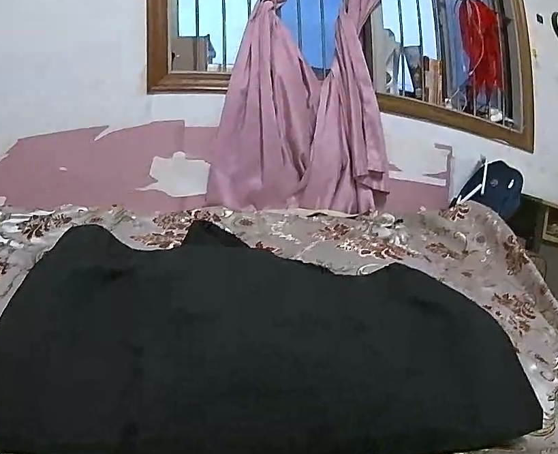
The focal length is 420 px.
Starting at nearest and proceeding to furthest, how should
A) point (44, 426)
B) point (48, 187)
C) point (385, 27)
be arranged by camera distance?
point (44, 426), point (48, 187), point (385, 27)

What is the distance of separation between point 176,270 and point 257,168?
1.145 m

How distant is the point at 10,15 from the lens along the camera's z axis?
1.262 meters

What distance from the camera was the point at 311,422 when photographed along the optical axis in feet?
0.945

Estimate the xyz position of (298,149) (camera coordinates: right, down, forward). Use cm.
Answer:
(8.0, -28.3, 152.6)

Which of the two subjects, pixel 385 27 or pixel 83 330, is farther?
pixel 385 27

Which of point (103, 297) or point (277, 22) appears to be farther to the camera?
point (277, 22)

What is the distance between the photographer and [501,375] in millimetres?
366

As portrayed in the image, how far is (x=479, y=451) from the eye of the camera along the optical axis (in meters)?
0.320

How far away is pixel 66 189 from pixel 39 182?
0.112 metres

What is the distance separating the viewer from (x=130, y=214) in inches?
47.49

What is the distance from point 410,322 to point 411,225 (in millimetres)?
1229

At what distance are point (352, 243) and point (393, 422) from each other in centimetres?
61.3

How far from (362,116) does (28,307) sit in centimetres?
144.5

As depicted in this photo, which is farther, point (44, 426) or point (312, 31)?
point (312, 31)

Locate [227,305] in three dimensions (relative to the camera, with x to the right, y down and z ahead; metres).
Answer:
(-0.045, 0.069, 0.364)

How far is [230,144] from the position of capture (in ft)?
4.950

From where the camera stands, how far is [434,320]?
0.422 meters

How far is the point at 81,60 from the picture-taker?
4.496 feet

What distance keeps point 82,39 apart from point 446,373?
156.4cm

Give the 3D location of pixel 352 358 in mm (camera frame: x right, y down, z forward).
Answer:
(63, 104, 333)

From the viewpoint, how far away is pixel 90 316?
0.316m

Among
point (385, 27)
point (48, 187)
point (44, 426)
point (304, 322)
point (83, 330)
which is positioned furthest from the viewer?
point (385, 27)
